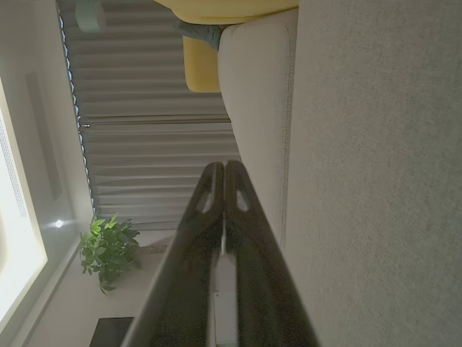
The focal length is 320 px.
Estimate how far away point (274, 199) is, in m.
0.744
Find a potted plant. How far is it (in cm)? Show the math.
Location: (107, 242)
Opposite edges: (83, 270), (131, 229)
Span in the image = √((131 − 83)² + (270 − 229)²) = 63 px
Real span ≈ 72.0 cm
Depth = focal length × real span / span in the image = 320 × 72.0 / 63 = 365.7 cm
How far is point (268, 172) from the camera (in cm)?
74.3
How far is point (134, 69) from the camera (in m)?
3.817
